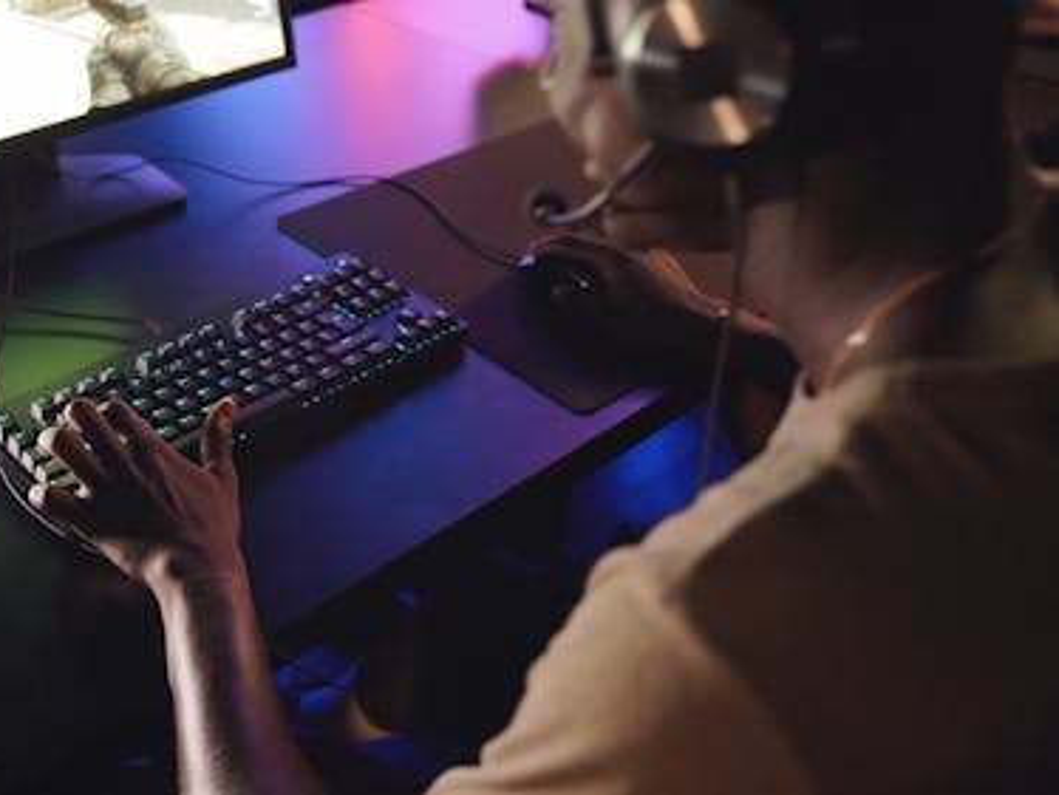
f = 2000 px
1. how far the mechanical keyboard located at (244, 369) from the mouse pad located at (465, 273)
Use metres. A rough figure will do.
approx 0.2 m
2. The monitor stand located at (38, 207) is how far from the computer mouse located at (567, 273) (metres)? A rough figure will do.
It comes to 0.4 m.
